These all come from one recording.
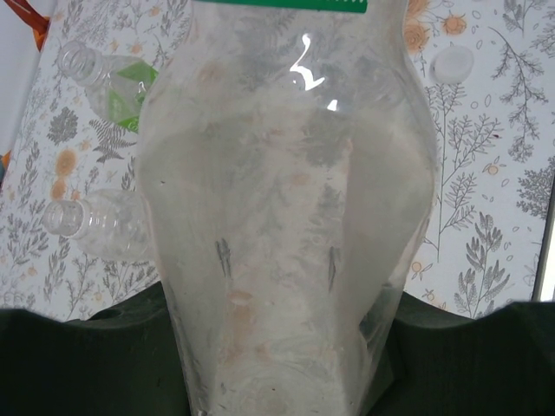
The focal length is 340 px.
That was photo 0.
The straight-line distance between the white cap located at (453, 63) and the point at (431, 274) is 7.8 inches.
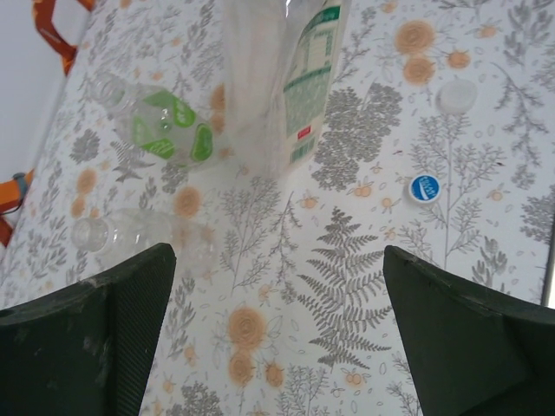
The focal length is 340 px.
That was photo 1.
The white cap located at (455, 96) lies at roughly 13.2 inches from the camera.
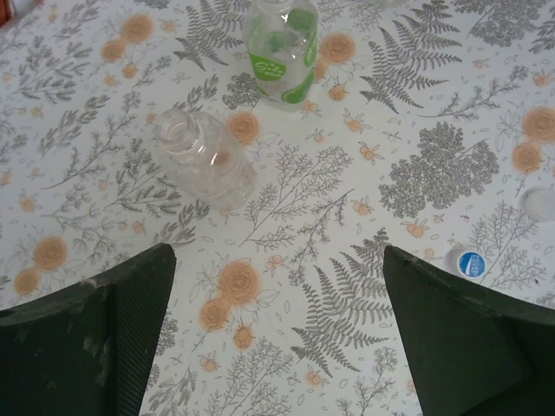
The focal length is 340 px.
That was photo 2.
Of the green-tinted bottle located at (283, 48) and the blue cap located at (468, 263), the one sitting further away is the blue cap.
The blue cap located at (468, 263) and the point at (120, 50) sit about 18.4 inches from each other.
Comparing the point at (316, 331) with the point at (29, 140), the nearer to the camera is the point at (316, 331).
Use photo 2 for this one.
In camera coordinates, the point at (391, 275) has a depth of 5.4 inches.
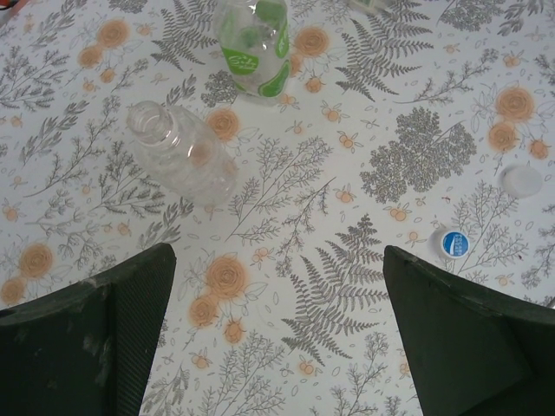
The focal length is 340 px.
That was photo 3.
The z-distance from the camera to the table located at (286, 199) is 14.6 inches.
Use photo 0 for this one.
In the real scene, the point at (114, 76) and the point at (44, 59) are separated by 14.2 inches, point to point.
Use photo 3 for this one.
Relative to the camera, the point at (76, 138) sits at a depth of 16.0 inches.
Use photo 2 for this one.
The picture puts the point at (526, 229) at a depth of 13.6 inches.
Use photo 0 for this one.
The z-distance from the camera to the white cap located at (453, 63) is 12.5 inches.
